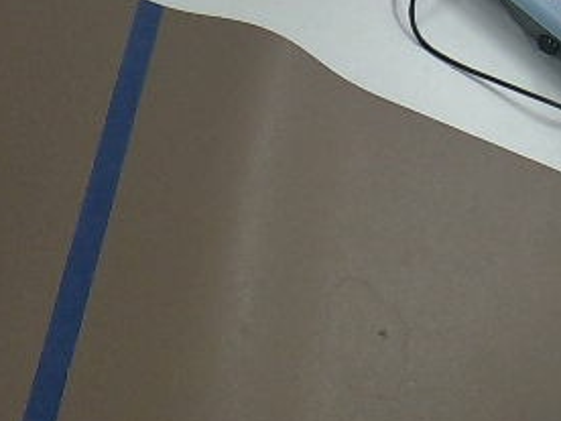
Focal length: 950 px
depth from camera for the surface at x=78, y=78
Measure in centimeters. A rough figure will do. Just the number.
38
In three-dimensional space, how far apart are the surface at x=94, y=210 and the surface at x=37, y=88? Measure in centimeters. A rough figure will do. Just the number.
5
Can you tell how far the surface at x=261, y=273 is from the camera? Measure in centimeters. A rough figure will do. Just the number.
37
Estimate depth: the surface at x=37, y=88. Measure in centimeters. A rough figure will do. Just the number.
37
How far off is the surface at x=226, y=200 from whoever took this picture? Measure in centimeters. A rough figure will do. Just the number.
38
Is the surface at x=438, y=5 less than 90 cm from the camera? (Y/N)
Y
